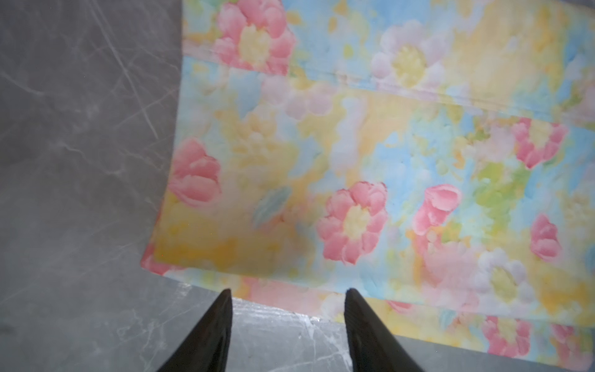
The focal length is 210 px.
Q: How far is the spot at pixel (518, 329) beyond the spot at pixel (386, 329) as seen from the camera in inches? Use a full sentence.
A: From the camera, the spot at pixel (518, 329) is more distant than the spot at pixel (386, 329) by 3.8 inches.
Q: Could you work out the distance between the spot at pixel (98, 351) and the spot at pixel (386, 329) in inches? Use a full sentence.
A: The vector from the spot at pixel (98, 351) to the spot at pixel (386, 329) has a length of 6.9 inches.
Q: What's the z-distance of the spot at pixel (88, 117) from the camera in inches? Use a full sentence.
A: The spot at pixel (88, 117) appears at a camera distance of 5.0 inches.
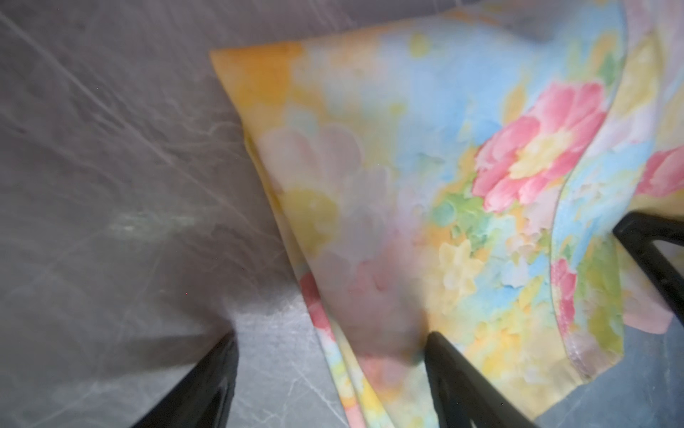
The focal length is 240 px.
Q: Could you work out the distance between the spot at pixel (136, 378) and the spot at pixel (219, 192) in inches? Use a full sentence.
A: The vector from the spot at pixel (136, 378) to the spot at pixel (219, 192) has a length of 2.9 inches.
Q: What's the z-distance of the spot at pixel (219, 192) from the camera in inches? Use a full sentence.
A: The spot at pixel (219, 192) appears at a camera distance of 3.2 inches.
